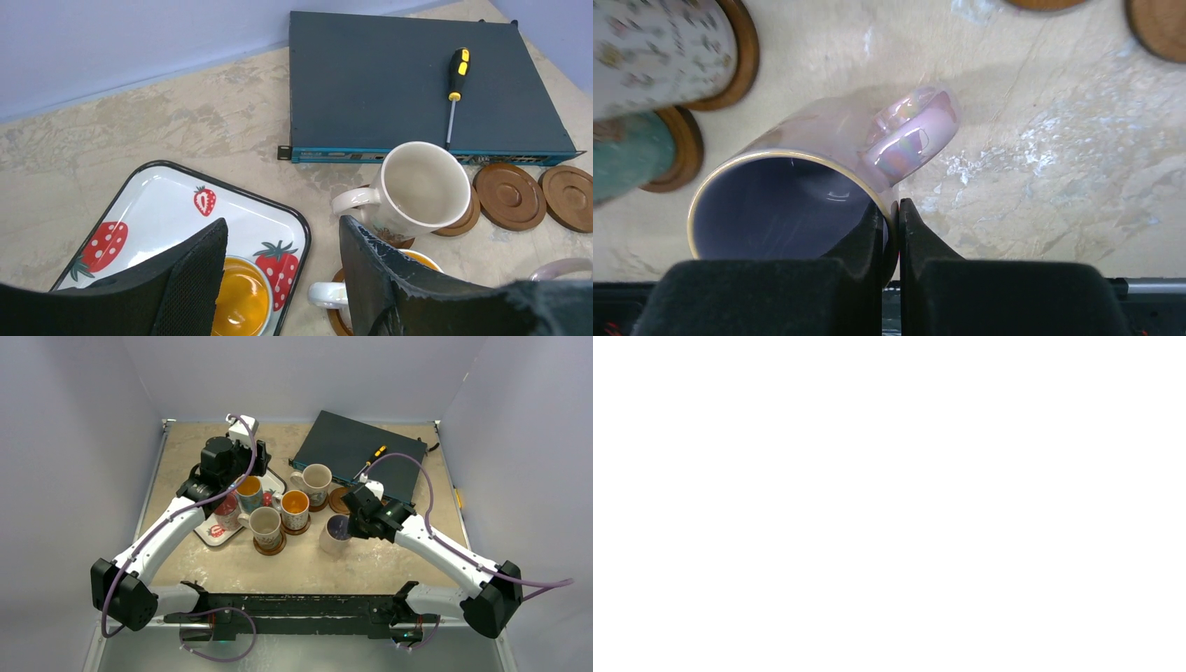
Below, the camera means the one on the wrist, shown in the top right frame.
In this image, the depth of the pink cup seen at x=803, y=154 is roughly 10.7 cm.
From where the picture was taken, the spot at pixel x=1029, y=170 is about 25.6 cm away.
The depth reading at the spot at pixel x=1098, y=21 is 20.9 cm.
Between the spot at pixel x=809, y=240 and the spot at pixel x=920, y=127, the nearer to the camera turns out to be the spot at pixel x=920, y=127.
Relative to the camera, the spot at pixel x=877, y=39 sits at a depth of 23.3 cm.
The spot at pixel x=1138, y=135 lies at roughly 23.3 cm from the camera.
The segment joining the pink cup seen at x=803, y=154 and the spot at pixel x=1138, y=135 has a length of 25.6 cm.
